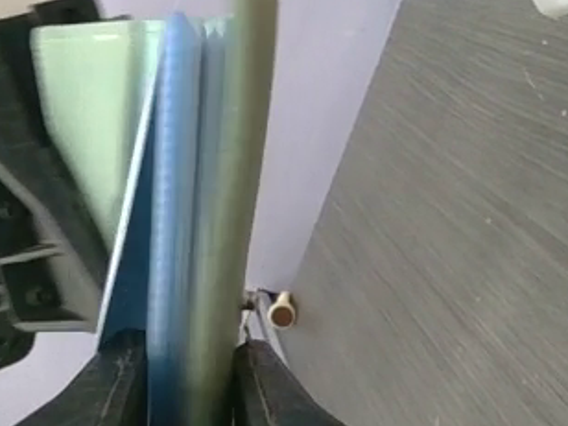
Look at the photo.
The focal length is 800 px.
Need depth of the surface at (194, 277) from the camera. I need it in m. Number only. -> 0.112
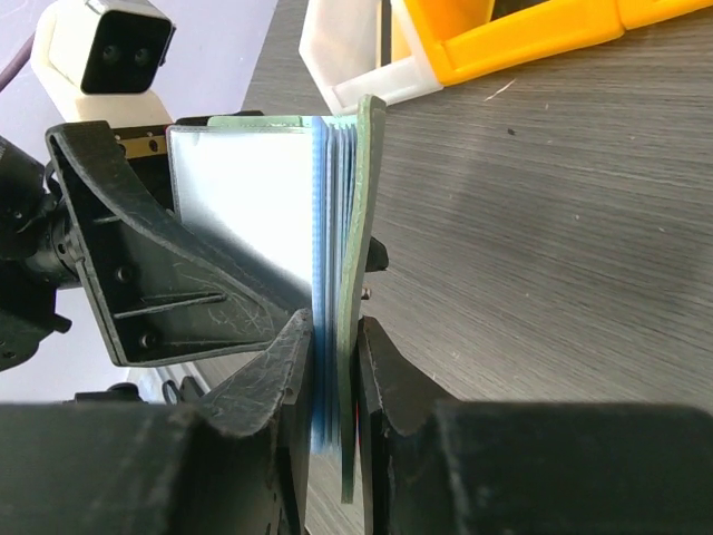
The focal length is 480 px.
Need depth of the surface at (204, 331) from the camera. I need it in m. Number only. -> 0.197
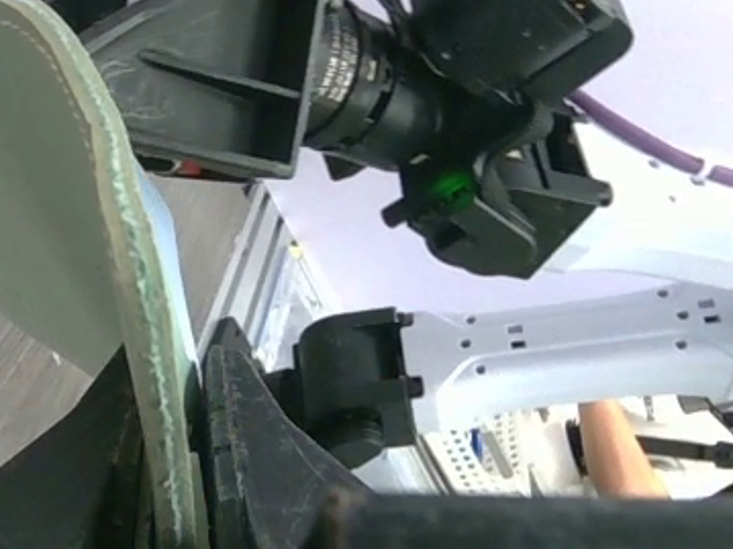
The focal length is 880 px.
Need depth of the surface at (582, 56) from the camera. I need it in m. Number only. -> 0.328
